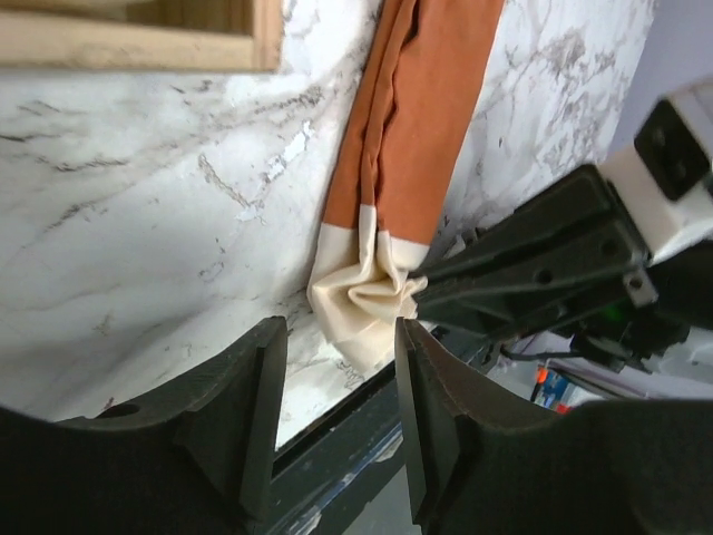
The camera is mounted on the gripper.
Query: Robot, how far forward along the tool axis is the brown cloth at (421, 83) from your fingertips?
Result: 10.9cm.
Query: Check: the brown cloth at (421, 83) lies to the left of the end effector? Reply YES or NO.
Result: NO.
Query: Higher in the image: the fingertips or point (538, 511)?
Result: The fingertips.
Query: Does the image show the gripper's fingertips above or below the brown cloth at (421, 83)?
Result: Below.
